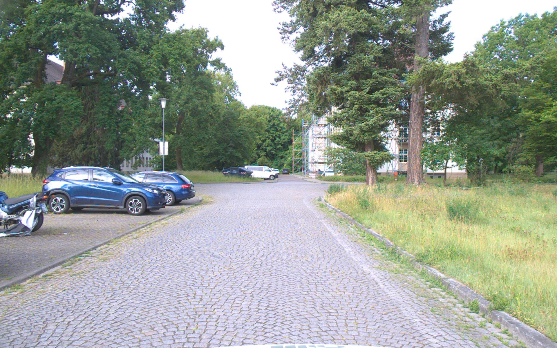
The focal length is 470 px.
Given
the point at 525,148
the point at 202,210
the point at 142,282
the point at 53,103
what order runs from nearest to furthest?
1. the point at 142,282
2. the point at 202,210
3. the point at 53,103
4. the point at 525,148

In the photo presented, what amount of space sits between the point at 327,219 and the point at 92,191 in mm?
8057

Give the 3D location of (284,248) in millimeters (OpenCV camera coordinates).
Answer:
(29, 1447, 9194)

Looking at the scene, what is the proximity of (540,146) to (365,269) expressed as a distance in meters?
36.4

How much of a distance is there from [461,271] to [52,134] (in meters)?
35.1

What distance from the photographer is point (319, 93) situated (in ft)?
93.1

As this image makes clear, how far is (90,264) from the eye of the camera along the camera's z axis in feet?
26.3

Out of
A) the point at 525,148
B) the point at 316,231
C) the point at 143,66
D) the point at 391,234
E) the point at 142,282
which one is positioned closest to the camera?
the point at 142,282

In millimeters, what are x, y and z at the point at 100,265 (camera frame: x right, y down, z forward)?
(-3001, 1488, 7718)

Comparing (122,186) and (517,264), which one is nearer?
(517,264)

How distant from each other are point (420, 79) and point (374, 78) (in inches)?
135

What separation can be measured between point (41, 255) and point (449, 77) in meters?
18.6

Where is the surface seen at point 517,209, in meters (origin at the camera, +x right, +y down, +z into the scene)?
(7.10, 1.12, 14.22)

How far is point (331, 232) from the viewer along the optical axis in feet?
39.5

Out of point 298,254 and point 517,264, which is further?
point 298,254

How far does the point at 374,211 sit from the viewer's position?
1430cm

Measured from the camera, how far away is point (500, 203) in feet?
49.2

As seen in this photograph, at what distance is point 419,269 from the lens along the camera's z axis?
7690 mm

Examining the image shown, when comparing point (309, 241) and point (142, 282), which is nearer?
point (142, 282)

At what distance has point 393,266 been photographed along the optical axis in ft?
26.8

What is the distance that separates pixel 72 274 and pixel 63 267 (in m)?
0.65

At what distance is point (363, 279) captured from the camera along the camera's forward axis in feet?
22.0

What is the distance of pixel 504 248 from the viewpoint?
28.0ft
